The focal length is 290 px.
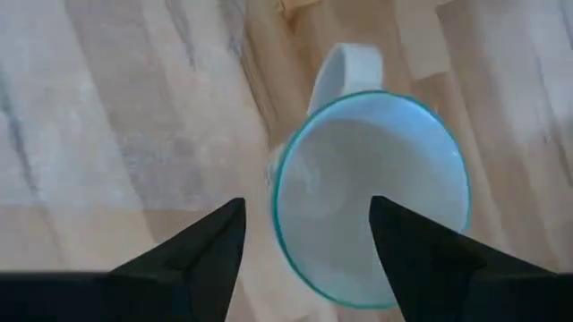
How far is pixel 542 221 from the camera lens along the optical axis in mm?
254

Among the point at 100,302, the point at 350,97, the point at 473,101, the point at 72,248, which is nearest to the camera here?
the point at 100,302

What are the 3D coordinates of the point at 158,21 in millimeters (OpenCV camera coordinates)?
(-86, -94, 192)

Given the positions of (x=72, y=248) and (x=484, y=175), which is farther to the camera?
(x=484, y=175)

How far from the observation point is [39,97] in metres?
0.18

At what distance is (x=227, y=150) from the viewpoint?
202 millimetres

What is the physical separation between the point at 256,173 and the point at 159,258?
14.7cm

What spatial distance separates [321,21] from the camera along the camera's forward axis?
215mm

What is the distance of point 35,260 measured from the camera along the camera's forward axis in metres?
0.18

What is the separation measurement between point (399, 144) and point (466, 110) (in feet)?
0.50

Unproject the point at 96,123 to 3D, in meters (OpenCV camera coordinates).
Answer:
(-0.123, -0.025, 0.186)

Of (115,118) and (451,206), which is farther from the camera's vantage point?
(115,118)

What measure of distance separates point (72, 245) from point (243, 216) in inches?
6.11

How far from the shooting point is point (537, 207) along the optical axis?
253 millimetres

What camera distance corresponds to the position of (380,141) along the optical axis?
132mm

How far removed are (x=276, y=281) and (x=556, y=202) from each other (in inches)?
10.16

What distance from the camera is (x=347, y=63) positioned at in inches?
4.75

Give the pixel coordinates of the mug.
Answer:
(372, 191)
